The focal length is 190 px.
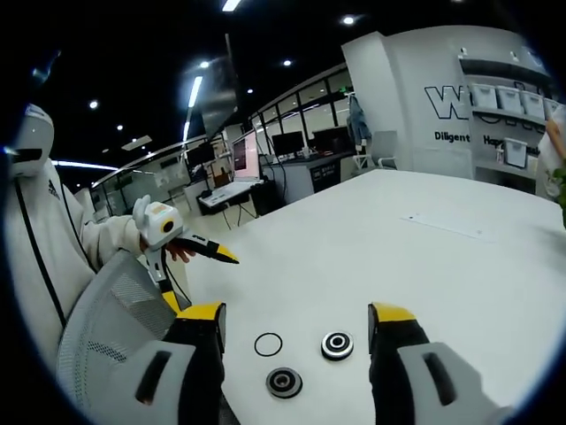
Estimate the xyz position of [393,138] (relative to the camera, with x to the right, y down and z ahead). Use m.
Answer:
(1.271, -0.981, 1.941)

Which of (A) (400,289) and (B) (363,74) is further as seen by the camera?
(B) (363,74)

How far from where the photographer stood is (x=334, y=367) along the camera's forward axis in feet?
0.577

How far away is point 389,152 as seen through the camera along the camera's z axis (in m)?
2.048

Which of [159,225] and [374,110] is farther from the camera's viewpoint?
[374,110]

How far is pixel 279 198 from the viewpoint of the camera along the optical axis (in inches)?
111.79

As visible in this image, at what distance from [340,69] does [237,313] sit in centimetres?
389.0

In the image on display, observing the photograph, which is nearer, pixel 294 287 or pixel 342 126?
pixel 294 287

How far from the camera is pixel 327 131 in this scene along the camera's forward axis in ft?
10.614

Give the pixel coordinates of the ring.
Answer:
[268, 344]

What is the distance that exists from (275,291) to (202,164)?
3952 mm

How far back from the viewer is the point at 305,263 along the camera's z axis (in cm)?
40.3

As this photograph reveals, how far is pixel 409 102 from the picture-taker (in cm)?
173.2

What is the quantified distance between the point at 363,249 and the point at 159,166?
616.4cm

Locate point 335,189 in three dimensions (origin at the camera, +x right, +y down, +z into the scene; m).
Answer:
(0.208, -0.135, 0.872)

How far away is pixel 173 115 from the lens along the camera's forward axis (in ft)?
11.067

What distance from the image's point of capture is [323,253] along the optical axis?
0.424m

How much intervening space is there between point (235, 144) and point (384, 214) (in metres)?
0.844
